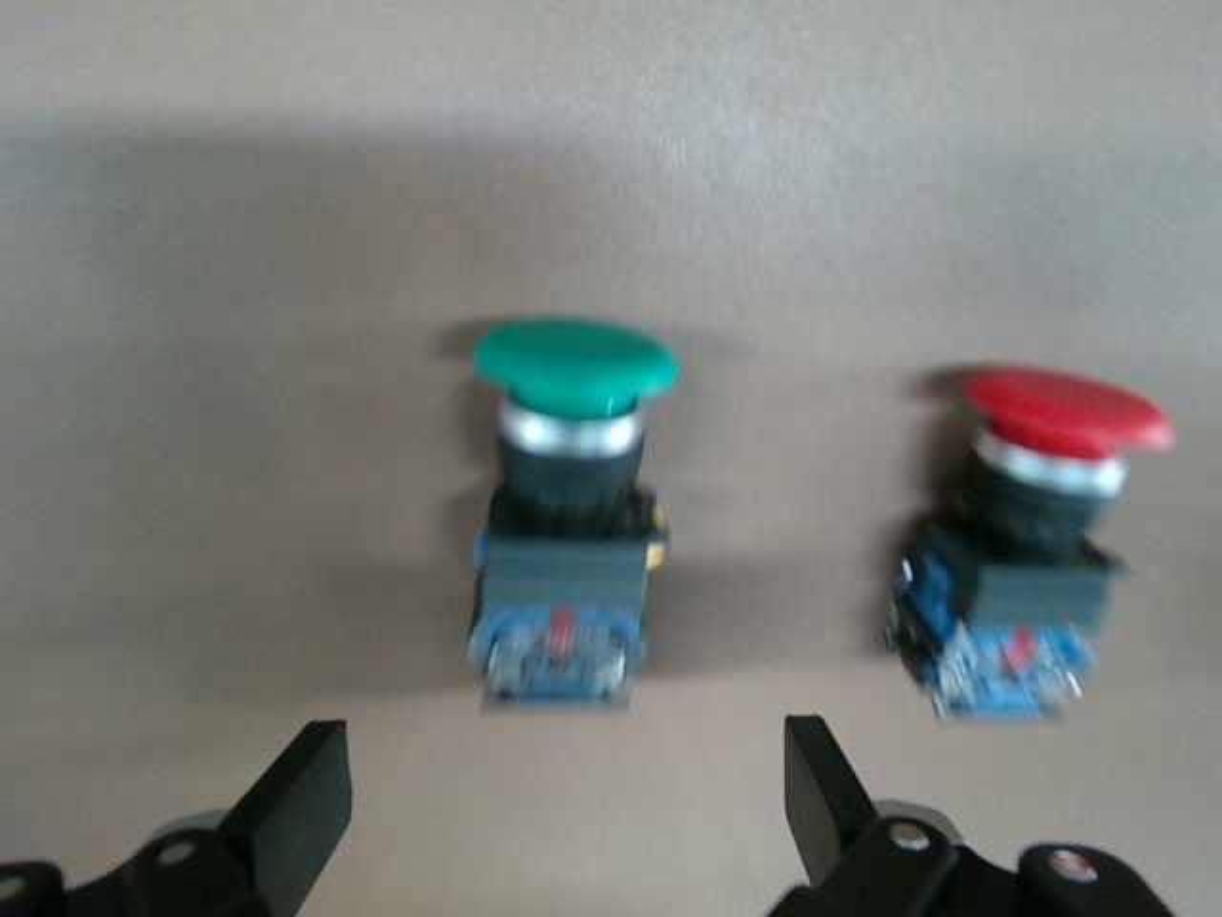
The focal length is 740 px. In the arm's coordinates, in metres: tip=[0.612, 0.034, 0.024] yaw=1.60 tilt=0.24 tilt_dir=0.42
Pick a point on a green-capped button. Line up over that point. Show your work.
Green-capped button: pixel (568, 518)
Spot straight below the gripper: (563, 677)
Gap right in the picture ≈ 0.002 m
Gap up in the picture ≈ 0.053 m
Picture right, in the arm's axes = (cos(yaw), sin(yaw)) = (cos(1.60), sin(1.60)) = (-0.029, 1.000)
Picture up, in the arm's axes = (-sin(yaw), cos(yaw)) = (-1.000, -0.029)
Move = gap right · picture right + gap up · picture up = 0.002 · (-0.029, 1.000) + 0.053 · (-1.000, -0.029) = (-0.053, 0.000) m
Target = tip + move = (0.612, 0.034) + (-0.053, 0.000) = (0.559, 0.034) m
Length of the move = √((-0.053)² + 0.000²) = 0.053 m
Lined up before the move (within 0.02 m)? 0.053 ≥ 0.02, so no
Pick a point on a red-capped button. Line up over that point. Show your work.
Red-capped button: pixel (1032, 537)
Spot straight below the gripper: (563, 677)
Gap right in the picture ≈ 0.099 m
Gap up in the picture ≈ 0.043 m
Picture right, in the arm's axes = (cos(yaw), sin(yaw)) = (cos(1.60), sin(1.60)) = (-0.029, 1.000)
Picture up, in the arm's axes = (-sin(yaw), cos(yaw)) = (-1.000, -0.029)
Move = gap right · picture right + gap up · picture up = 0.099 · (-0.029, 1.000) + 0.043 · (-1.000, -0.029) = (-0.046, 0.098) m
Target = tip + move = (0.612, 0.034) + (-0.046, 0.098) = (0.566, 0.132) m
Length of the move = √((-0.046)² + 0.098²) = 0.108 m
Lined up before the move (within 0.02 m)? 0.108 ≥ 0.02, so no
